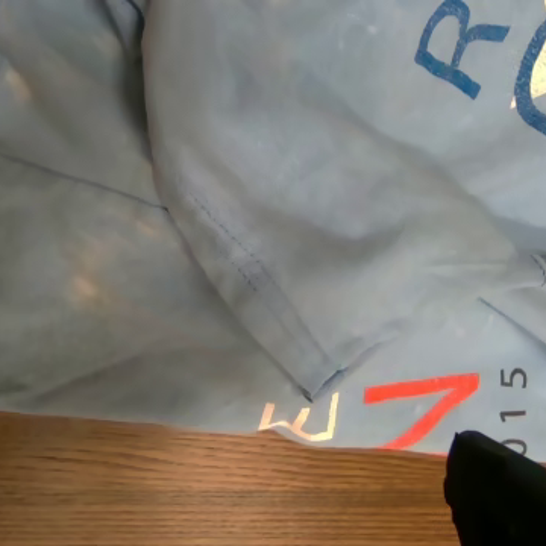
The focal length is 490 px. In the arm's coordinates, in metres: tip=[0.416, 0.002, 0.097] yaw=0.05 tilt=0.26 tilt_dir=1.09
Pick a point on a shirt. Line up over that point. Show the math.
Shirt: at (185, 228)
Spot straight below the gripper: (177, 297)
Offset right in the image ~ 0.003 m
Offset up in the image ~ 0.029 m
Image right, in the arm's axes = (cos(yaw), sin(yaw)) = (cos(0.05), sin(0.05)) = (0.999, 0.050)
Image up, in the arm's axes = (-sin(yaw), cos(yaw)) = (-0.050, 0.999)
Move = offset right * image right + offset up * image up = 0.003 * (0.999, 0.050) + 0.029 * (-0.050, 0.999) = (0.002, 0.029) m
Target = tip + move = (0.416, 0.002) + (0.002, 0.029) = (0.418, 0.031) m
Distance to move = sqrt(0.002**2 + 0.029**2) = 0.029 m
Lined up before moving (within 0.02 m)? 0.029 >= 0.02, so no
